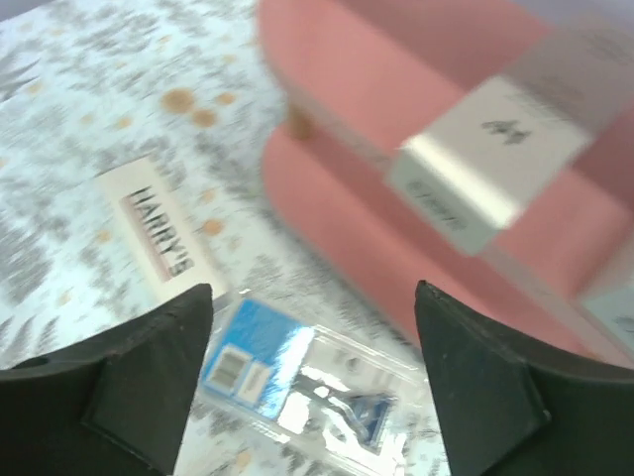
Input: To center the gripper on the blister pack at (331, 397), go left or right?
Output: right
